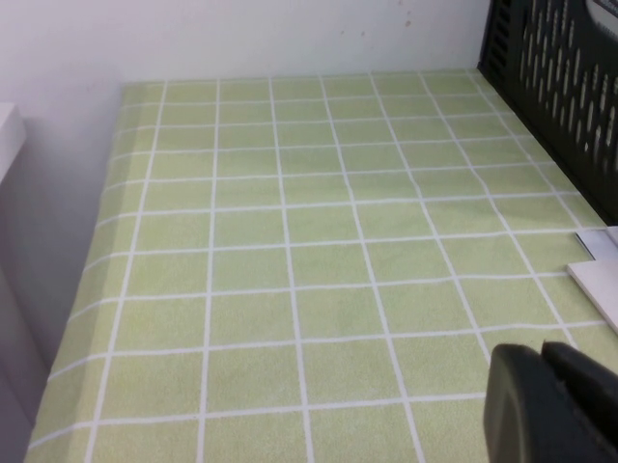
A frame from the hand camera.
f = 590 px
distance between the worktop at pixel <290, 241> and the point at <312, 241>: 14 mm
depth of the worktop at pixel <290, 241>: 364 mm
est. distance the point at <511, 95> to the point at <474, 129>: 62 mm
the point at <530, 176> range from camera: 428 mm
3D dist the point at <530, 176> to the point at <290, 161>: 175 mm
